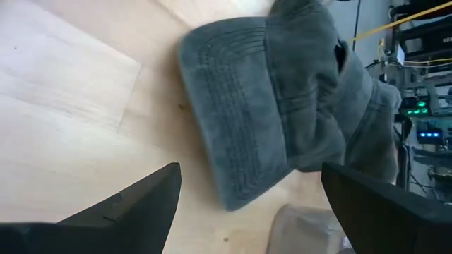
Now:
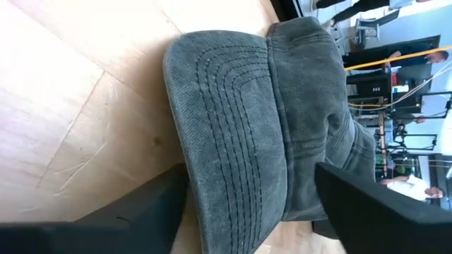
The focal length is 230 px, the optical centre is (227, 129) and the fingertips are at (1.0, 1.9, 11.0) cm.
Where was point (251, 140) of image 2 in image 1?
[243, 99]
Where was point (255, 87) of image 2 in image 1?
[248, 61]
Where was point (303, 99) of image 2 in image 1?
[291, 65]
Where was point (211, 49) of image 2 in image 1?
[212, 38]
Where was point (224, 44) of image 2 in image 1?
[223, 32]
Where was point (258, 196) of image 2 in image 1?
[252, 138]
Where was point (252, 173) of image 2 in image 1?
[244, 121]
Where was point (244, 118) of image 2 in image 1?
[237, 84]
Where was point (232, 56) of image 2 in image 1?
[230, 39]
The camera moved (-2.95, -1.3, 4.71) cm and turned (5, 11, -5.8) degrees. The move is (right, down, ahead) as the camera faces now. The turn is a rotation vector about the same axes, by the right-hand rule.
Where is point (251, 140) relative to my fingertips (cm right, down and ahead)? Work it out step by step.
Same point in image 1: (243, 99)
Lens distortion: small
Without the rotation = (243, 99) rotated by (-5, -11, 5.8) degrees = (201, 119)
Shift in x = 201 - 251 = -50 px
Pixels from centre = 201 - 227 = -26 px
Depth = (focal length * move right - pixels from centre * move ahead) / shift = (230 * (-2.95) - (-26) * 4.71) / (-50) = (-678.5 - (-122.46)) / (-50) = -556.04 / (-50) = 11.1 cm
Right of the camera = (x - centre x) * depth / focal length = (251 - 227) * 11.1 / 230 = 1.2 cm
Down from the camera = (y - centre y) * depth / focal length = (140 - 129) * 11.1 / 230 = 0.5 cm
From the fingertips = (right, down, depth) - fingertips = (1.2, 0.5, 11.1) - (1.0, 1.9, 11.0) = (0.2, -1.4, 0.1) cm
If I closed now, would that point be between the fingertips? maybe
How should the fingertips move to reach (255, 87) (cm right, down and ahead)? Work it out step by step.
Same point in image 1: (248, 61)
Lens distortion: small
Without the rotation = (248, 61) rotated by (-5, -11, 5.8) degrees = (209, 83)
Shift in x = 209 - 255 = -46 px
Pixels from centre = 209 - 227 = -18 px
Depth = (focal length * move right - pixels from centre * move ahead) / shift = (230 * (-2.95) - (-18) * 4.71) / (-46) = (-678.5 - (-84.78)) / (-46) = -593.72 / (-46) = 12.9 cm
Right of the camera = (x - centre x) * depth / focal length = (255 - 227) * 12.9 / 230 = 1.6 cm
Down from the camera = (y - centre y) * depth / focal length = (87 - 129) * 12.9 / 230 = -2.4 cm
From the fingertips = (right, down, depth) - fingertips = (1.6, -2.4, 12.9) - (1.0, 1.9, 11.0) = (0.6, -4.3, 1.9) cm
If I closed now, would that point be between the fingertips? no
